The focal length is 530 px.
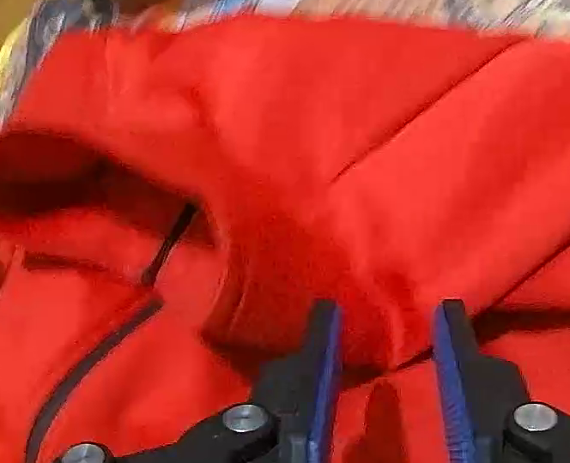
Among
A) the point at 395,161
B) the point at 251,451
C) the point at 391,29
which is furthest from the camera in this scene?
the point at 391,29

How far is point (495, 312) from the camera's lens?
15.2 centimetres

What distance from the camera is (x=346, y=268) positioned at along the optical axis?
6.52 inches

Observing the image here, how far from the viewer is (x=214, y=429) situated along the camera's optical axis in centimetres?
8.1

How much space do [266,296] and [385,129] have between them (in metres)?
0.090

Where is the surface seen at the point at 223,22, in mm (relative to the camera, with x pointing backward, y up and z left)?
(-291, 120, 39)

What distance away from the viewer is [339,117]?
0.212 metres

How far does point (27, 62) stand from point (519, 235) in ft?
1.545

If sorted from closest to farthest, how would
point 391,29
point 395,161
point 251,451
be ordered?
point 251,451
point 395,161
point 391,29

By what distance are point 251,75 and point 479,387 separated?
19.3 centimetres

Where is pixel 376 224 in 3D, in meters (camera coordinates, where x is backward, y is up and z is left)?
(-0.176, 0.002, -0.031)

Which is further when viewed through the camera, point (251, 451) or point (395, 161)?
point (395, 161)

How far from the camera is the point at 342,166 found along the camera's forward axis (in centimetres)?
20.0

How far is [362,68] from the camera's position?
0.222 m

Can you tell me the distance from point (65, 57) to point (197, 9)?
0.382ft

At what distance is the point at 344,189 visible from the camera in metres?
0.192

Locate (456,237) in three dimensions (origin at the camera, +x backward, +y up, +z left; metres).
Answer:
(-0.159, -0.002, -0.053)

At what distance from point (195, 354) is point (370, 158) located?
0.316 feet

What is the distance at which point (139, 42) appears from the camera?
34.4 cm

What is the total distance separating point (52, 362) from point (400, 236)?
0.148 meters

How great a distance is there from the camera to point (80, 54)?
38.0 cm
